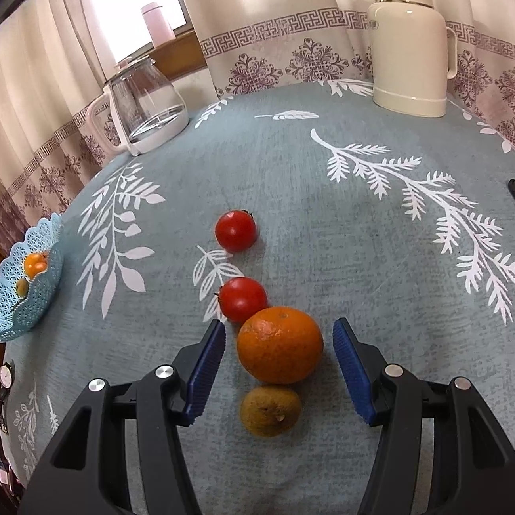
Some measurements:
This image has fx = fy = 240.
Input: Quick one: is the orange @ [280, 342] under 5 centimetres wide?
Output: yes
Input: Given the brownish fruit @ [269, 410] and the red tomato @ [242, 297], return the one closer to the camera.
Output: the brownish fruit
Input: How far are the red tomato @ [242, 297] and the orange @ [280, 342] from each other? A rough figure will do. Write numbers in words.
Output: four centimetres
